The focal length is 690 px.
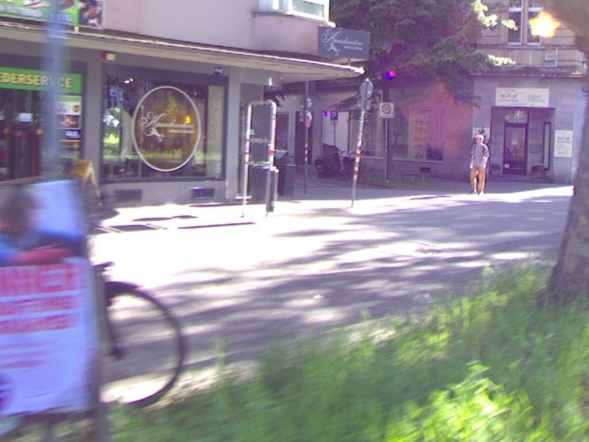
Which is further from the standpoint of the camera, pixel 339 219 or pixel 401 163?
pixel 401 163

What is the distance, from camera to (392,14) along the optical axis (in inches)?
1138

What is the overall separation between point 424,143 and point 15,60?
2205cm

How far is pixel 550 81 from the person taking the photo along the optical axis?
89.3 feet

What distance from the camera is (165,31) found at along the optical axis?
13684mm

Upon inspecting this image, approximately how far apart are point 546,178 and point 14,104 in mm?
21391

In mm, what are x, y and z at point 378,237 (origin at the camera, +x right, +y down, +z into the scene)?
(1350, 234, 11302)

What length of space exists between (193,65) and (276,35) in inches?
84.1

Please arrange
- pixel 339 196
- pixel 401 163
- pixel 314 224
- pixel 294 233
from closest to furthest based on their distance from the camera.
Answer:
pixel 294 233, pixel 314 224, pixel 339 196, pixel 401 163

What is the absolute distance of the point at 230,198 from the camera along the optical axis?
1543 centimetres

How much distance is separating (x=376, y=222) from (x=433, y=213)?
2.67m

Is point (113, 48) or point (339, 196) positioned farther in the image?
point (339, 196)

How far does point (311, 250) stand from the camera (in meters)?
9.71

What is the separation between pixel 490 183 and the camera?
25557 millimetres

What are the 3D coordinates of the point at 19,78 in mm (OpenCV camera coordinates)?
(-4869, -2413, 11772)

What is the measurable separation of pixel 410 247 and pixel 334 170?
20485mm

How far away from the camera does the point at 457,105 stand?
2850cm

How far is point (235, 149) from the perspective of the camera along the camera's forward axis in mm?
15406

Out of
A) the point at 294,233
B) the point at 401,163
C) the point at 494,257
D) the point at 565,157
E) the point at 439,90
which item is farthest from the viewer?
the point at 401,163

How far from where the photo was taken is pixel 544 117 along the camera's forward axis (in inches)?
1124

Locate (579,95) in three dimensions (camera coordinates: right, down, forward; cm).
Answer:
(1106, -472, 2719)

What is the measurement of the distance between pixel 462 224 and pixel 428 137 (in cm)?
1800

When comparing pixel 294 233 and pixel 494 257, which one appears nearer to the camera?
pixel 494 257
